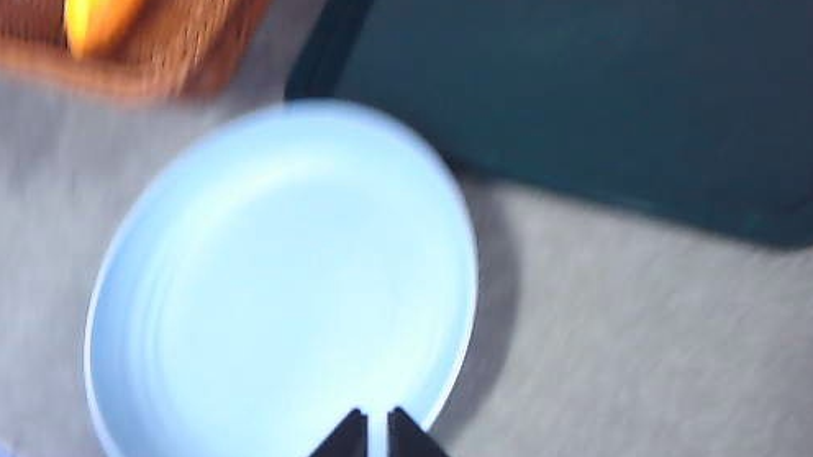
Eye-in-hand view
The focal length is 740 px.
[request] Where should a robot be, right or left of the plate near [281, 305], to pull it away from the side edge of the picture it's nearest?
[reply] right
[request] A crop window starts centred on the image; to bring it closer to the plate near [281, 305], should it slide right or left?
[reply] left
